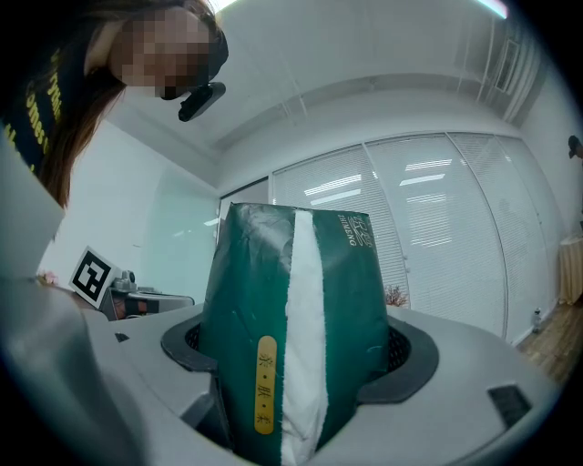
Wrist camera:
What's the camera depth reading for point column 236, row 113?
Estimated at 1.56m.
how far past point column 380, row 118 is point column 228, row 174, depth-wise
About 0.70m.
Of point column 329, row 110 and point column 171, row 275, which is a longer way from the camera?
Point column 329, row 110 is deeper.
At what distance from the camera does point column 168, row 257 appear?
The depth is 1.11m.
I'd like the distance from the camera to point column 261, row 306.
Maybe 0.06m.
